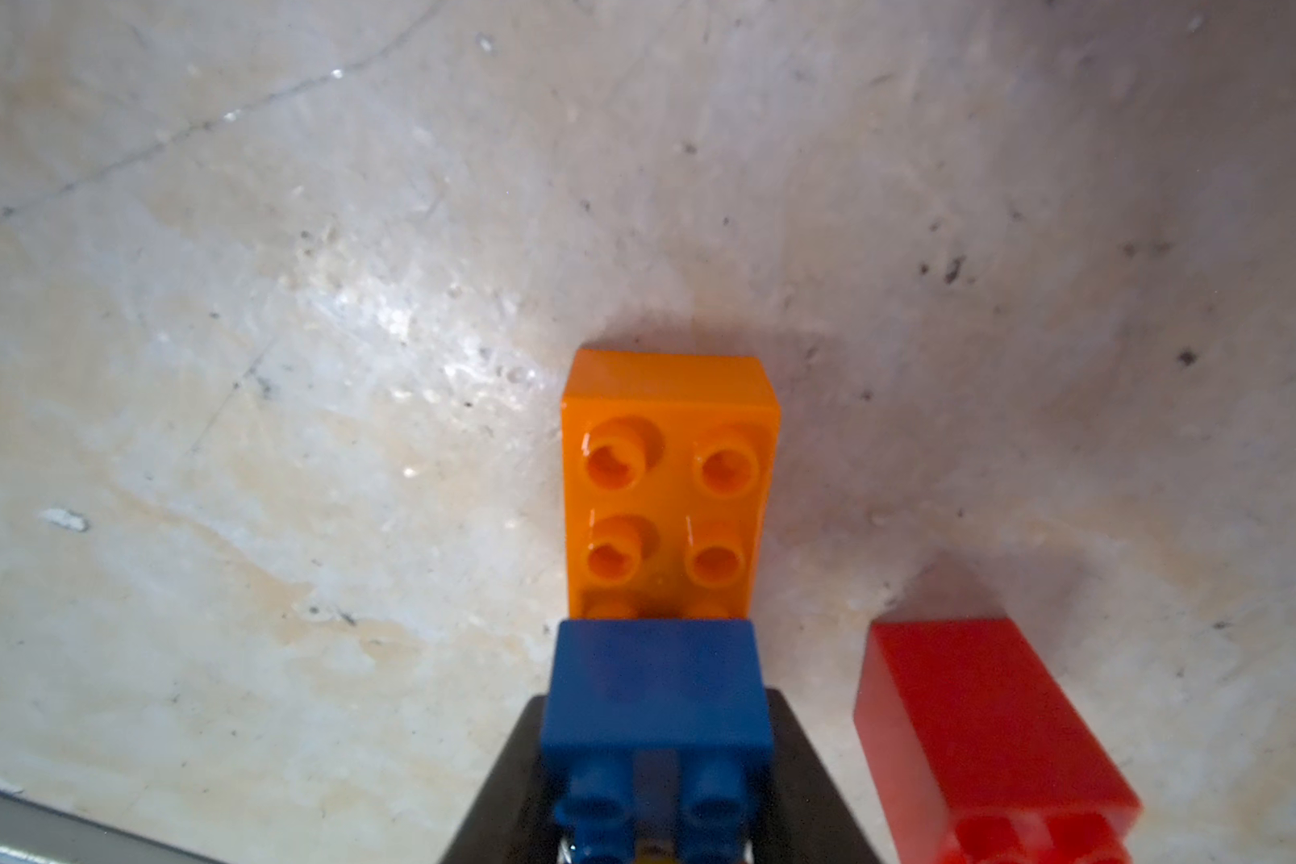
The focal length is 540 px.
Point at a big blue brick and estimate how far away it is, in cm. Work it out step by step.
Pixel: (657, 732)
Endpoints: (541, 747), (772, 747)
Span in the image = 772 - 541 = 231 px
Real span ~ 3.2 cm
Distance from the camera = focal length * real span / span in the image = 540 * 3.2 / 231 = 7.5 cm
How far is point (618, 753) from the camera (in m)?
0.08
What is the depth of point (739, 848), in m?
0.08
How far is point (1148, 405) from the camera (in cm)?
9.9
